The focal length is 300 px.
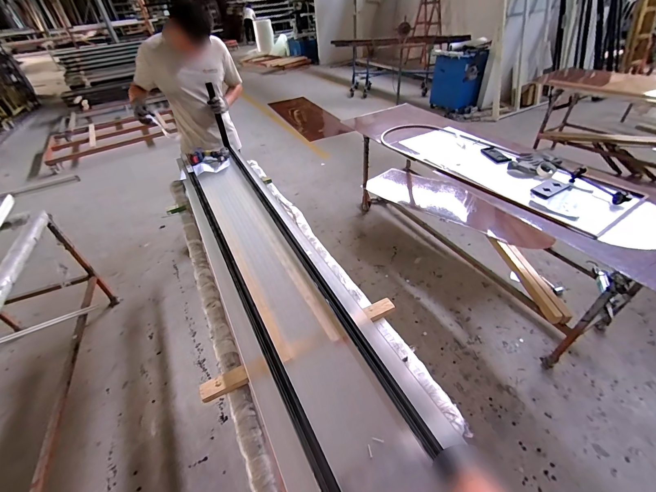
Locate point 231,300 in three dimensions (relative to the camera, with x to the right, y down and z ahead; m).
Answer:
(-0.330, 0.188, 1.016)

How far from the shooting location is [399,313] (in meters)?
1.94

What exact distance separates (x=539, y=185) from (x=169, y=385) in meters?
2.32

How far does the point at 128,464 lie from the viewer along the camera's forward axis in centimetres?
145.8

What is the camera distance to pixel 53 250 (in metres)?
1.75

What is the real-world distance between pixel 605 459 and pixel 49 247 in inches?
119.01

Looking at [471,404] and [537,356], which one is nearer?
[471,404]

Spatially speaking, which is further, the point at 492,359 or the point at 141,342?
the point at 141,342

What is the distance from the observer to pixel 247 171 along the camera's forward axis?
1762 millimetres

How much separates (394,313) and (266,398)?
129.2 centimetres

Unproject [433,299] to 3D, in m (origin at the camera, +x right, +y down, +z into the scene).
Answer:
(0.723, 0.368, 2.030)

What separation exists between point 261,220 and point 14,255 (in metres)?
1.18

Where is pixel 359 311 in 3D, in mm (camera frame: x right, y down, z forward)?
(100, 205, 932)

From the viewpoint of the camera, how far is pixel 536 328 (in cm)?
179.1

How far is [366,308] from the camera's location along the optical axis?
1.00 meters

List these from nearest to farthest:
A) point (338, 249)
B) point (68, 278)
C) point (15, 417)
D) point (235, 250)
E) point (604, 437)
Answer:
1. point (235, 250)
2. point (604, 437)
3. point (15, 417)
4. point (68, 278)
5. point (338, 249)

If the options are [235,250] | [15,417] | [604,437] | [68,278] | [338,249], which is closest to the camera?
[235,250]

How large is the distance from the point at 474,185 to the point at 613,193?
1.995ft

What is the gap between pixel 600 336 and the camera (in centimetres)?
171.2

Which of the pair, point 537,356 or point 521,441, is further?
point 537,356

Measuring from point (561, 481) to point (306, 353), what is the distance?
1.32m

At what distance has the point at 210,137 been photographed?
6.819 feet

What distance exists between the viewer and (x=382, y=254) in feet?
8.00
